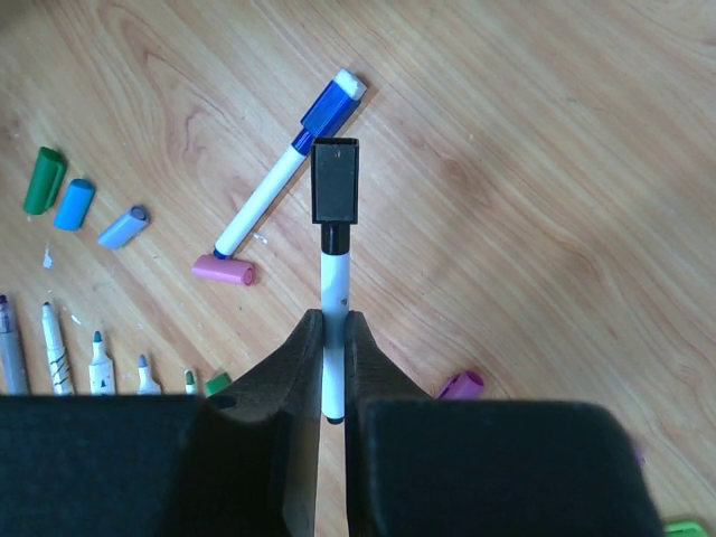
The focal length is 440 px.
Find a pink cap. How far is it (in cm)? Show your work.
Position in the image: (229, 271)
Opposite edges: (194, 263), (253, 275)
Size in the image = √((253 − 194)² + (275 − 263)²) = 60 px
Physical size ≈ 3.2 cm
Depth = focal length × physical size ÷ size in the image = 440 × 3.2 ÷ 60 = 23.5 cm
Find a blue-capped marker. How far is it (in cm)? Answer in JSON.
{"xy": [339, 100], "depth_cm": 18.1}
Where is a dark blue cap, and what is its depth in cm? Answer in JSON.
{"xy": [81, 190], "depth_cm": 24.4}
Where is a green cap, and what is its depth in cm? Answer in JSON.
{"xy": [50, 167], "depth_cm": 24.9}
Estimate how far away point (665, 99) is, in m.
0.154
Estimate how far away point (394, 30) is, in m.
0.180
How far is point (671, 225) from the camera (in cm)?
16.0
